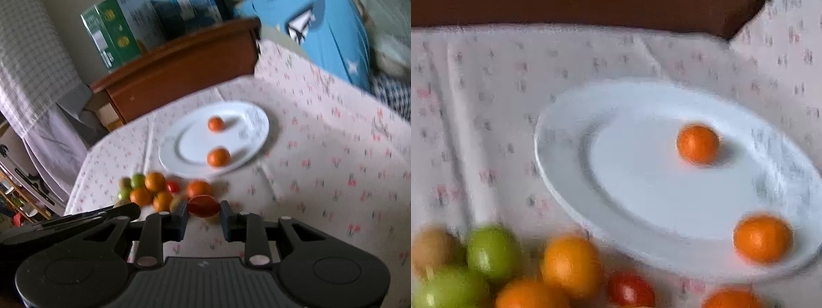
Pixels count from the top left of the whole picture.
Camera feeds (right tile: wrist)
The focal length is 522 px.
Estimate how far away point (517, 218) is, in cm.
28.6
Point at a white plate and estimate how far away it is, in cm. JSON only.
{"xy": [645, 187], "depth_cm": 32.8}
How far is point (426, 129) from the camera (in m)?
0.325
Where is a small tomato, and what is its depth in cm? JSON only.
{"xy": [631, 288], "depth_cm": 25.0}
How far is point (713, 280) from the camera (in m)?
0.283
